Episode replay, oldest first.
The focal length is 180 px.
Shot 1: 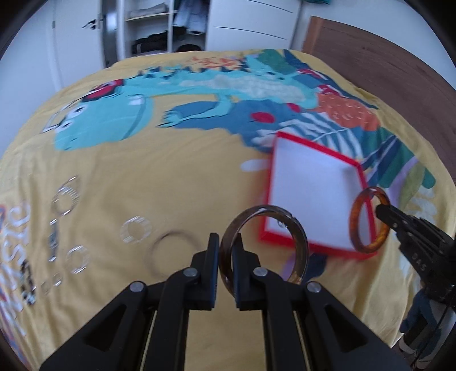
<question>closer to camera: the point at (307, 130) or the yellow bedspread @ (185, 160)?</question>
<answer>Looking at the point at (307, 130) and the yellow bedspread @ (185, 160), the camera sits closer to the yellow bedspread @ (185, 160).</answer>
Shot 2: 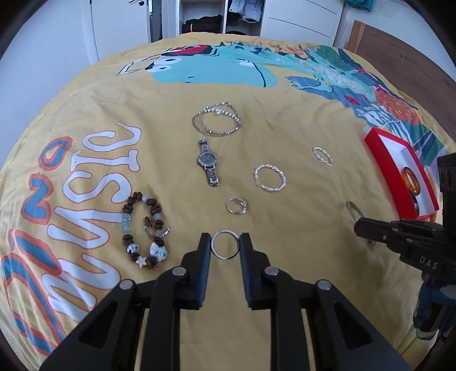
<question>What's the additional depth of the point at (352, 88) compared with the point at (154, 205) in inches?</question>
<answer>The point at (352, 88) is more remote from the camera than the point at (154, 205) by 11.3 in.</answer>
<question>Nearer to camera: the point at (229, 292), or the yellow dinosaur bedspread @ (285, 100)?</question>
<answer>For the point at (229, 292) versus the yellow dinosaur bedspread @ (285, 100), closer to the camera is the point at (229, 292).</answer>
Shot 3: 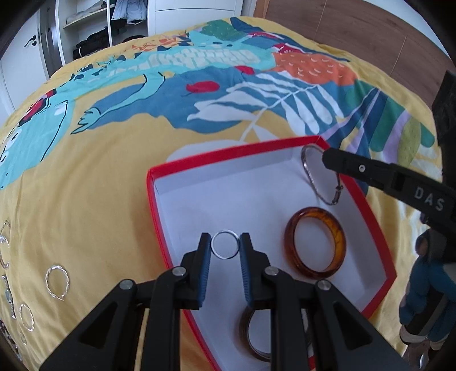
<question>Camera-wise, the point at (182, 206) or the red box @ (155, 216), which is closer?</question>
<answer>Of the point at (182, 206) and the red box @ (155, 216), nearest the camera position is the red box @ (155, 216).</answer>
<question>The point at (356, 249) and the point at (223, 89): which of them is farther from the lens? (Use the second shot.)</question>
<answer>Of the two, the point at (356, 249) and the point at (223, 89), the farther is the point at (223, 89).</answer>
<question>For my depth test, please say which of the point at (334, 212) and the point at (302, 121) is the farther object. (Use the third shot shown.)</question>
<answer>Of the point at (334, 212) and the point at (302, 121), the camera is farther from the point at (302, 121).</answer>
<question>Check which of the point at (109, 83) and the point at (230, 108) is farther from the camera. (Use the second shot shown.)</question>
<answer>As for the point at (109, 83) and the point at (230, 108), the farther away is the point at (109, 83).</answer>
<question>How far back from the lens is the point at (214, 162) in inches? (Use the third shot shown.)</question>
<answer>The distance between the camera and the point at (214, 162) comes out to 6.3 in.</answer>
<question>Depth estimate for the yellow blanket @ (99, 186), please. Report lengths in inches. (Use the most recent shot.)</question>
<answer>The distance between the lens and the yellow blanket @ (99, 186) is 6.3 in.</answer>
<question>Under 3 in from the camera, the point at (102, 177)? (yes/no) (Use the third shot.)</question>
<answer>No.</answer>
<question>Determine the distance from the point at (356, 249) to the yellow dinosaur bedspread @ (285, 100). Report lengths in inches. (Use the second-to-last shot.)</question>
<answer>The distance from the point at (356, 249) to the yellow dinosaur bedspread @ (285, 100) is 11.5 in.</answer>
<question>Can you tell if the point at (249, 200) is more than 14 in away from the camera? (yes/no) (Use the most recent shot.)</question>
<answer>No.</answer>
